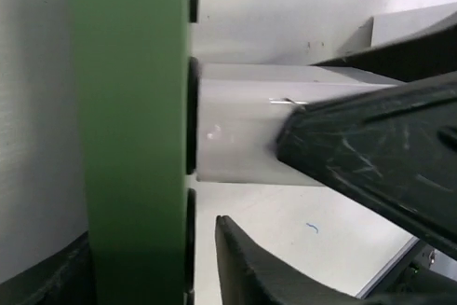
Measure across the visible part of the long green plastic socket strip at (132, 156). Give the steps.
Physical size ≈ 2.5 cm
Endpoints: (84, 159), (185, 153)
Size in the image = √((185 - 84)² + (159 - 153)²) = 101 px
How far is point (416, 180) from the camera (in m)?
0.09
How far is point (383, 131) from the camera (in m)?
0.08
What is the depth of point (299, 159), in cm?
8.9
